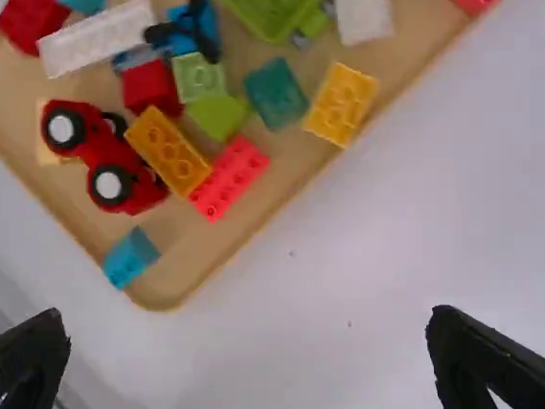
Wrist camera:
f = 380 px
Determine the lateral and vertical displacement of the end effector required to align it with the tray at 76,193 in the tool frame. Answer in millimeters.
left: 143 mm, down: 66 mm
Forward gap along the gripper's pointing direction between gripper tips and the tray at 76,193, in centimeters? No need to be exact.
21 cm
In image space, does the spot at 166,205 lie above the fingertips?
yes
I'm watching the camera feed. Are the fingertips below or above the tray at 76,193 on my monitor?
below
